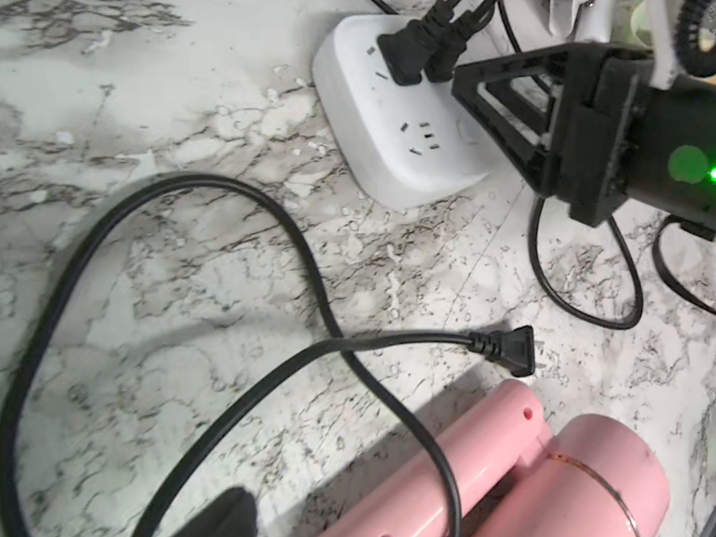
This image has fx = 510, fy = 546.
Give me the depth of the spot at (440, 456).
0.212 m or so.
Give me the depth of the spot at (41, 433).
0.193 m or so.
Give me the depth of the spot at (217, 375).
0.219 m or so.
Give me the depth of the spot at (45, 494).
0.190 m or so.
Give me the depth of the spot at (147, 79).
0.236 m or so.
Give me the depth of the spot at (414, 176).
0.255 m or so.
